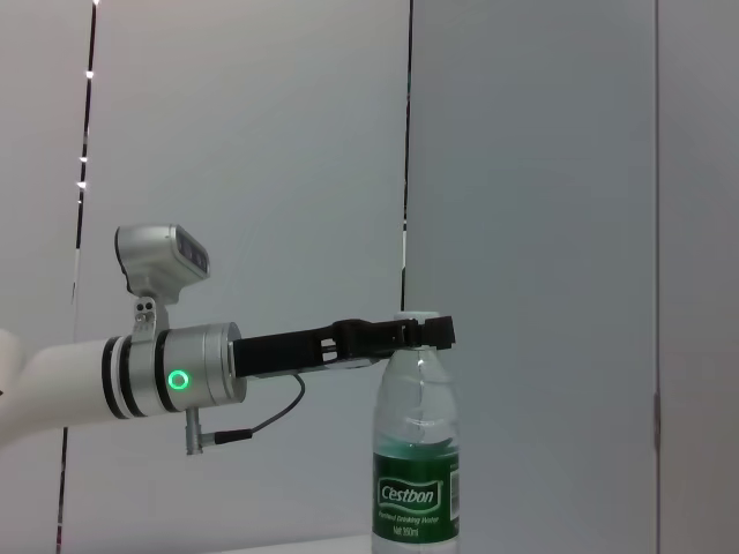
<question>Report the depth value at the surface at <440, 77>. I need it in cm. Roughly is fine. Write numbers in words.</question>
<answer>Eighty-nine centimetres.</answer>
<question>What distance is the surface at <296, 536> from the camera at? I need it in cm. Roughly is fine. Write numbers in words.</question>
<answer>Eighty-six centimetres.</answer>
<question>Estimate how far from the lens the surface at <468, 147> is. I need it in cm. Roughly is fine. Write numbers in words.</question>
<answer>Eighty-three centimetres.</answer>
